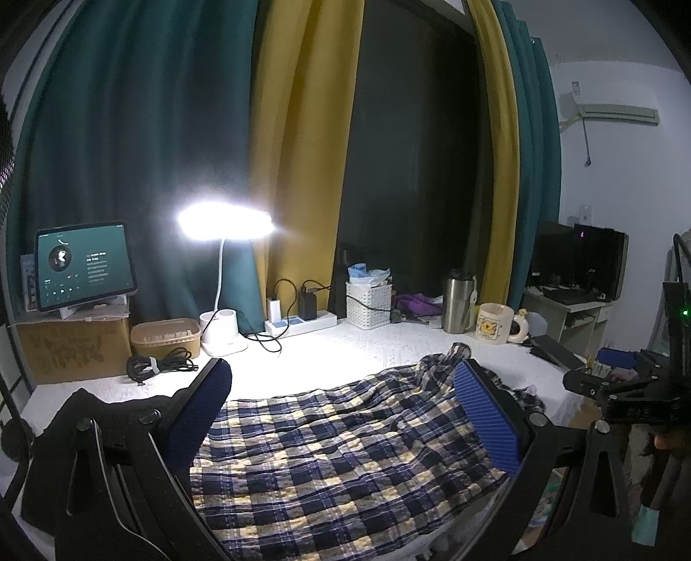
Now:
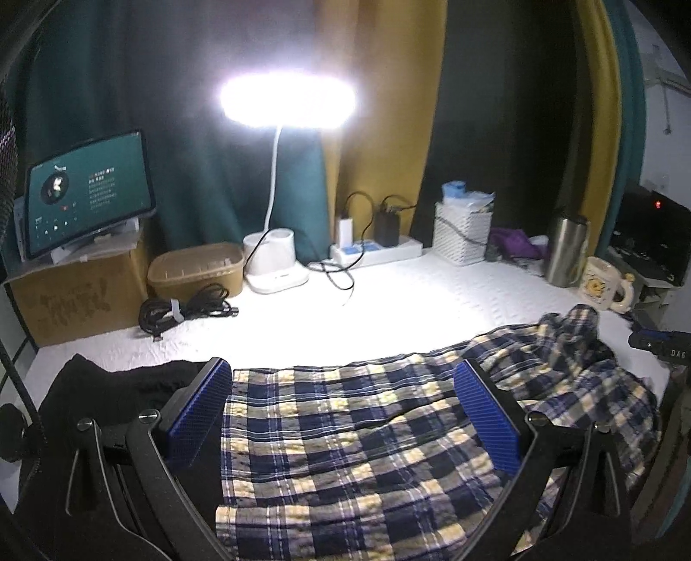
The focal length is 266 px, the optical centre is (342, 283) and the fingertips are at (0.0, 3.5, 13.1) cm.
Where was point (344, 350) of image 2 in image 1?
[271, 391]
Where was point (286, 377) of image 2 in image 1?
[233, 405]
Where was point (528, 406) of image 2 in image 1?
[400, 415]
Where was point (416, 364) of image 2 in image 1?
[318, 395]
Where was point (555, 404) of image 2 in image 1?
[416, 409]
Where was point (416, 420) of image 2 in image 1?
[316, 426]
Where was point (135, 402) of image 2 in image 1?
[129, 419]
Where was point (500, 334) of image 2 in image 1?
[385, 372]
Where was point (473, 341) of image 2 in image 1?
[363, 379]
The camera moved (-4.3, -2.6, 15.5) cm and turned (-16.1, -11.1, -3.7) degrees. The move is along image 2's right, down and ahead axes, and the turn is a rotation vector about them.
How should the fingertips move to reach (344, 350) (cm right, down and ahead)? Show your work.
Match in image 1: (271, 391)
Lens distortion: too large to triangulate
Estimated depth: about 29.7 cm
Right of the camera = (x - centre x) * depth / focal length = (344 - 342) * 29.7 / 266 = 0.2 cm
Down from the camera = (y - centre y) * depth / focal length = (350 - 283) * 29.7 / 266 = 7.5 cm
From the fingertips = (right, down, depth) - fingertips = (0.2, 7.5, 29.7) - (0.0, 3.5, 13.1) = (0.2, 4.0, 16.6) cm
If I closed now, would that point be between the fingertips? no
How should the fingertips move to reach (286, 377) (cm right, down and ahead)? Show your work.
Match in image 1: (233, 405)
Lens distortion: too large to triangulate
Estimated depth: about 25.0 cm
Right of the camera: about -5.6 cm
Down from the camera: about 9.4 cm
From the fingertips = (right, down, depth) - fingertips = (-5.6, 9.4, 25.0) - (0.0, 3.5, 13.1) = (-5.6, 5.9, 11.9) cm
If I closed now, would that point be between the fingertips? no
